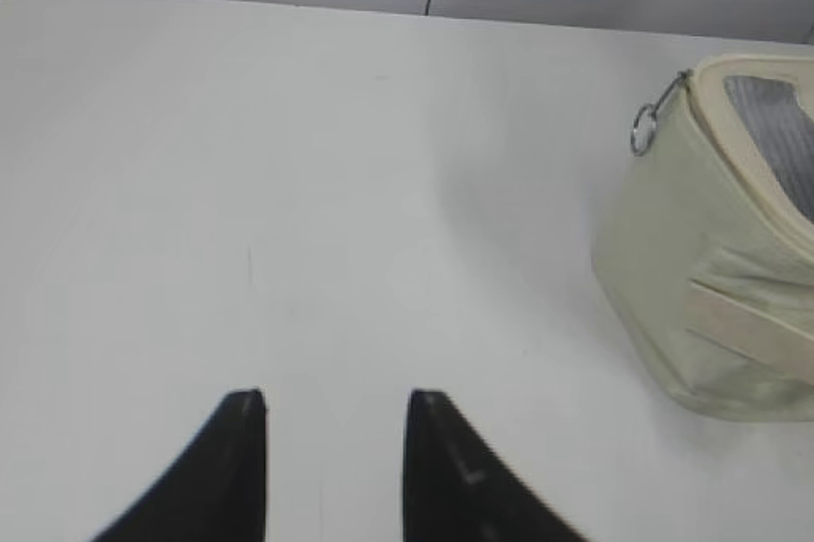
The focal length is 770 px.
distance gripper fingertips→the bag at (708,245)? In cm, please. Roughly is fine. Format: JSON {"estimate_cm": 26}
